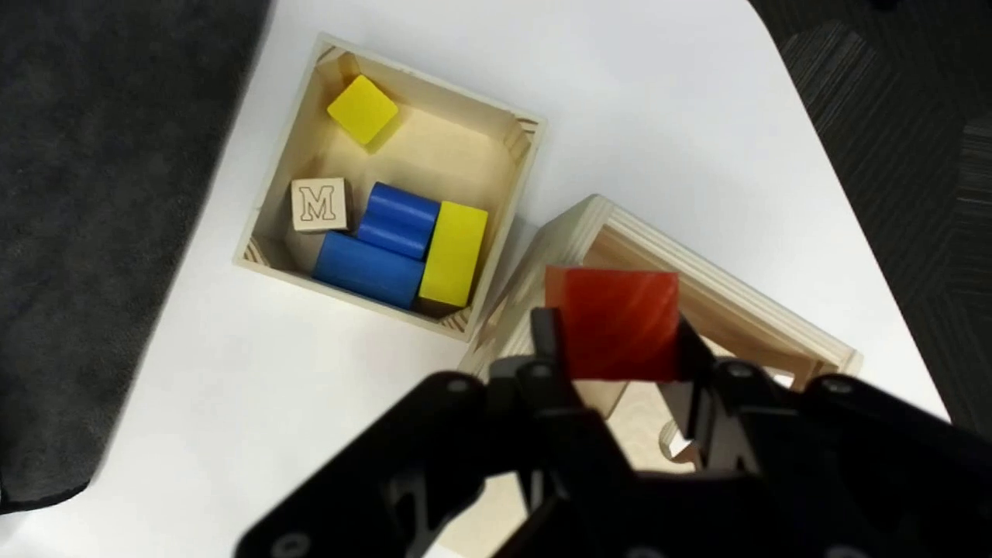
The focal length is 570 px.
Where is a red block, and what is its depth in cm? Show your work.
Position in the image: (618, 304)
Endpoints: (560, 322), (677, 326)
Span in pixels = √((677 − 560)² + (326 − 322)²) = 117 px
True span ≈ 3.1 cm
Distance = focal length × true span ÷ span in pixels = 570 × 3.1 ÷ 117 = 15.1 cm
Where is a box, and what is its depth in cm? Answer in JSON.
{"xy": [456, 152], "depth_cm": 37.0}
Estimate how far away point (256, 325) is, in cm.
35.8
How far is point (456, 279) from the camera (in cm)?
33.8
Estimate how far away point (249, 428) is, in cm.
35.6
